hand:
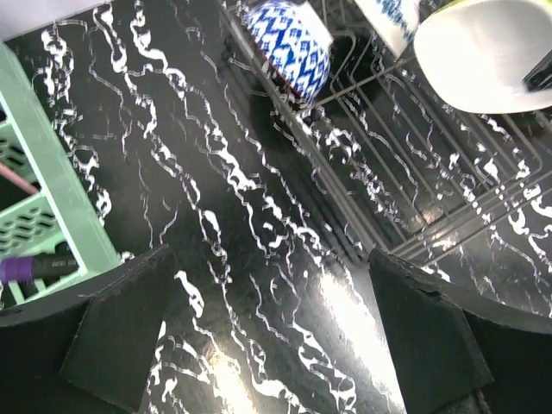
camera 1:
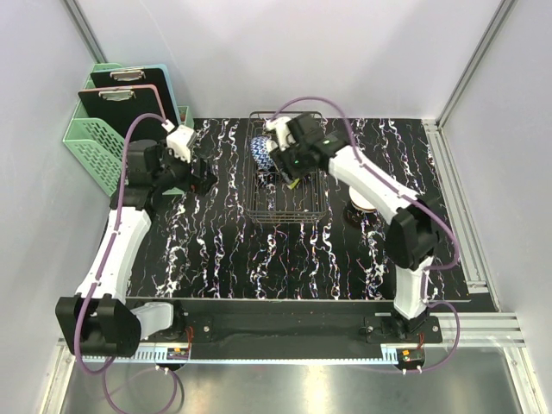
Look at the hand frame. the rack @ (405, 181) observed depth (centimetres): 40.8
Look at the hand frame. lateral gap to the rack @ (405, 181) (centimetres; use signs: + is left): -15.7
